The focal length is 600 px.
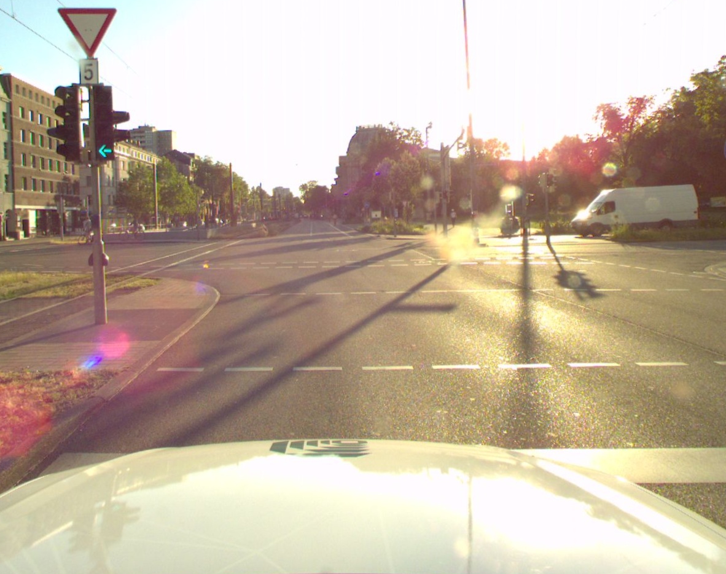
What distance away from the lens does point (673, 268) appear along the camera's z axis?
16942 mm

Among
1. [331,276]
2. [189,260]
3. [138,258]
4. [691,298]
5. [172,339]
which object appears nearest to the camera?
[172,339]

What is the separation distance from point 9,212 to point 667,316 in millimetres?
78640

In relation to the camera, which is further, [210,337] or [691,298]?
[691,298]

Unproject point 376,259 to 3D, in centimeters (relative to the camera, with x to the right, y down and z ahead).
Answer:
(37, -95, 2028)

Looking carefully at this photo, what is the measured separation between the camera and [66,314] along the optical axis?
9.02 m

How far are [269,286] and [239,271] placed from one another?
3.79m

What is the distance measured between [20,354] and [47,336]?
1091mm

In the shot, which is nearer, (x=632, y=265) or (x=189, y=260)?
(x=632, y=265)

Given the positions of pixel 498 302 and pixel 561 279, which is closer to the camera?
pixel 498 302

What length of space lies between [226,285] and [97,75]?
6148mm

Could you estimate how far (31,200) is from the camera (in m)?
74.8

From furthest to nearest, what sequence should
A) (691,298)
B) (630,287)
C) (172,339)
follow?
(630,287)
(691,298)
(172,339)

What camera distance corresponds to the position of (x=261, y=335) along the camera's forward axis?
25.6 ft

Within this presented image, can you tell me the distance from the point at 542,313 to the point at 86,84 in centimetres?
761

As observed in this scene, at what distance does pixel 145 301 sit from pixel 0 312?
2.47 metres

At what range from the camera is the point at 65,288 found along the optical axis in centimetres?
1359

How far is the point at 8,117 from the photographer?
6897cm

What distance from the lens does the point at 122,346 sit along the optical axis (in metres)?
7.01

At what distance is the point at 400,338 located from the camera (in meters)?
7.52

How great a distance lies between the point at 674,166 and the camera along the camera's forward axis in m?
71.2

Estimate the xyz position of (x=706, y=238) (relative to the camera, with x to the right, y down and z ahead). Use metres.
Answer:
(14.67, -2.21, 27.18)

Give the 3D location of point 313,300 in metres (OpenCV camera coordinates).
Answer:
(-0.95, 0.22, 10.88)
